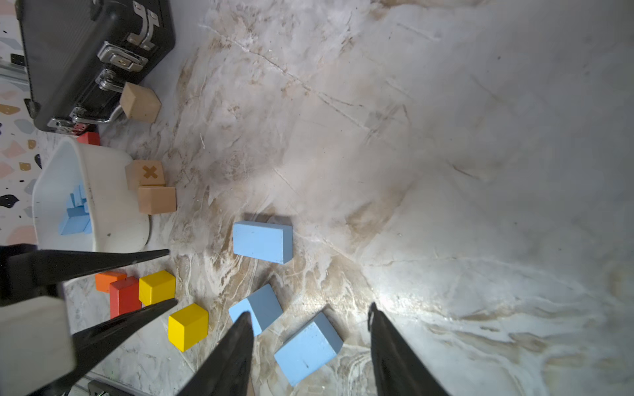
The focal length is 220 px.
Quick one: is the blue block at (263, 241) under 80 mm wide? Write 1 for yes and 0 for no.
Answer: 1
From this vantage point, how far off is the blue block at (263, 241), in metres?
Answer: 0.20 m.
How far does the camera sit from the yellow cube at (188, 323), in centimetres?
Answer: 24 cm.
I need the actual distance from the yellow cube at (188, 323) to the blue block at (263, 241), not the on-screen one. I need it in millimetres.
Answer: 140 mm.
